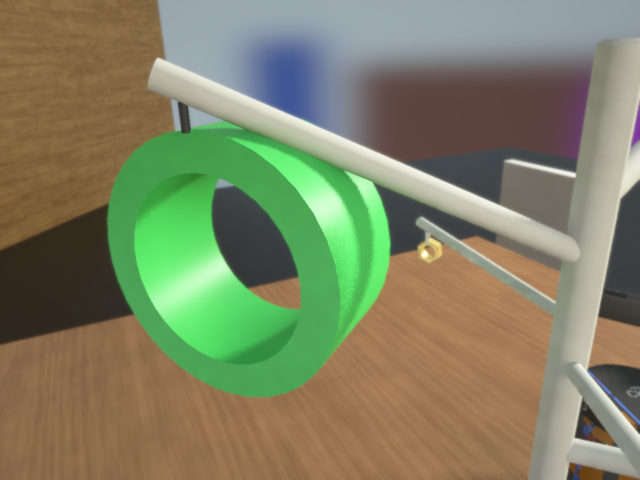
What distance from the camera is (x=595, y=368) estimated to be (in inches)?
14.83

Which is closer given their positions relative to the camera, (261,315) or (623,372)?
(261,315)

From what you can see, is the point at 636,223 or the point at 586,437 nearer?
the point at 586,437

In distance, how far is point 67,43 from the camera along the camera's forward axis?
145.75 inches

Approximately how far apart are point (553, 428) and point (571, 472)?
180mm

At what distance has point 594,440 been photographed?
0.338m

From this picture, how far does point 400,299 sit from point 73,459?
1.602 feet

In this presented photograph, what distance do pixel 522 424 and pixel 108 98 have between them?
4.408 metres

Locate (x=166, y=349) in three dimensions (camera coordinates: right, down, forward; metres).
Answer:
(-0.065, 0.046, 0.208)

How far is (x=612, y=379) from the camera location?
364 mm

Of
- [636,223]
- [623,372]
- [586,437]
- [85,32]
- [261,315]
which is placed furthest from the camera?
[85,32]

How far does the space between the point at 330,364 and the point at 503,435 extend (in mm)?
216

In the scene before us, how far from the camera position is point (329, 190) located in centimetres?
16.5

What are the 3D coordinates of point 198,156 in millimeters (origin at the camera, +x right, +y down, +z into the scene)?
(-41, -28, 165)

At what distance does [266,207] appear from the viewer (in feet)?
0.521

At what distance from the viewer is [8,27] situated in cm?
321.5

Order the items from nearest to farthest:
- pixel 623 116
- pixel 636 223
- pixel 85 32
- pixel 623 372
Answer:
pixel 623 116
pixel 623 372
pixel 636 223
pixel 85 32

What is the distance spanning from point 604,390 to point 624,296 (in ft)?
0.471

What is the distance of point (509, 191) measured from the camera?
247.4 cm

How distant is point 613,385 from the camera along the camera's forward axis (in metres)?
0.357

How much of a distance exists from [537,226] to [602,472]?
0.817 feet

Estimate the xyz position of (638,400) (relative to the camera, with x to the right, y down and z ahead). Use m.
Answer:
(0.222, 0.112, 0.341)

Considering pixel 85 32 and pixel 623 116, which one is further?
pixel 85 32
